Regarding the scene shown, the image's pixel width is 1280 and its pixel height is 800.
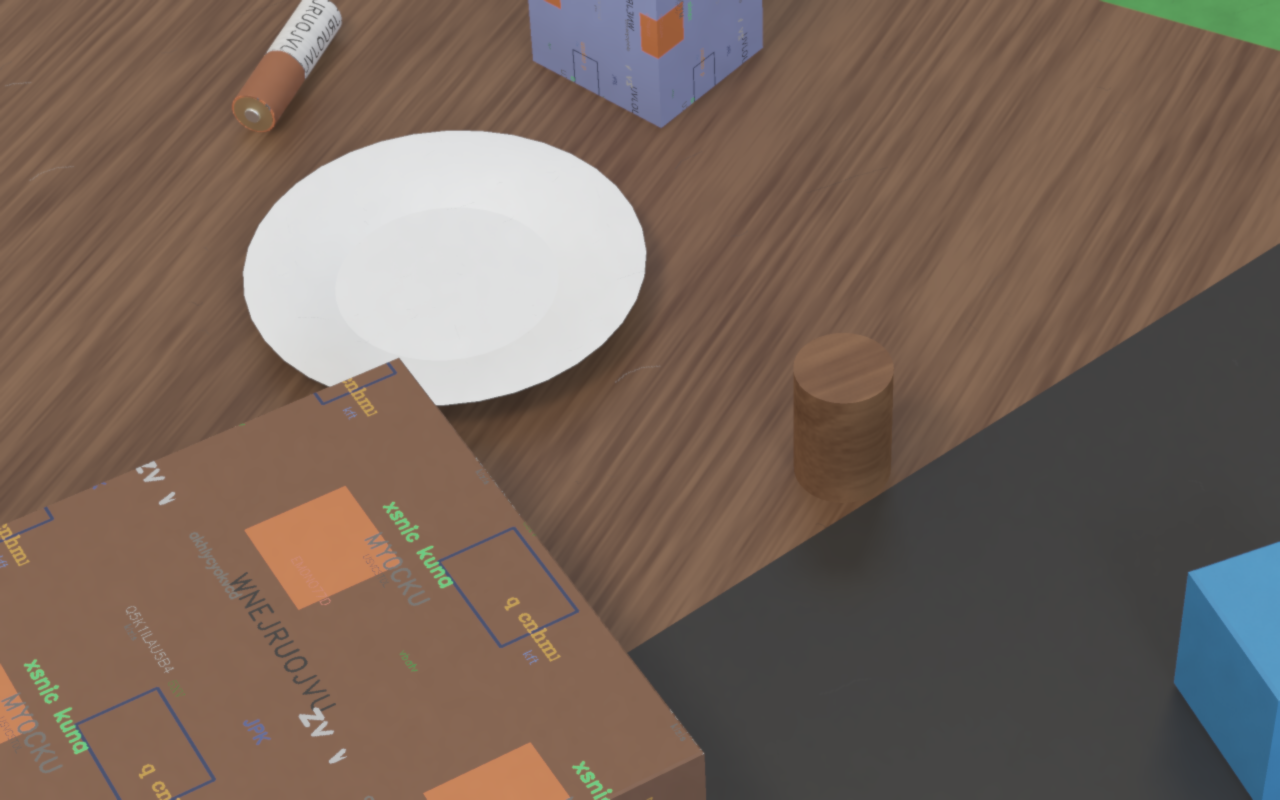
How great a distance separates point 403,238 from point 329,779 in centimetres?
29.6

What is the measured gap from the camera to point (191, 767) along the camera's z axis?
36.71 inches

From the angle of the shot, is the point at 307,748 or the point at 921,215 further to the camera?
the point at 921,215

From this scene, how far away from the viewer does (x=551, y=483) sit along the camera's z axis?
108.3 centimetres

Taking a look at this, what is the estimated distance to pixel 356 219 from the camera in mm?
1171

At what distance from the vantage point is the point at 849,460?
105.6 centimetres

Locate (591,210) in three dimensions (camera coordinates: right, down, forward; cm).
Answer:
(-1.8, -7.0, 116.3)

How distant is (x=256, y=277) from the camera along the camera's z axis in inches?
44.95

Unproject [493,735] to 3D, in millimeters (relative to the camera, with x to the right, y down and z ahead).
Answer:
(-44, 100, 937)

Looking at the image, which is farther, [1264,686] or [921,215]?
[921,215]

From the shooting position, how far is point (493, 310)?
1.139 m

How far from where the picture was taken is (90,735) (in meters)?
0.942

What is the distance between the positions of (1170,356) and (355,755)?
0.349 m

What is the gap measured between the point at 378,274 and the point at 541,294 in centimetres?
6.2

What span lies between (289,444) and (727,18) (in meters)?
0.289

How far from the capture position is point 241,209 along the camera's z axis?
1189mm

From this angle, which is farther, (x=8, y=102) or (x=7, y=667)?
(x=8, y=102)
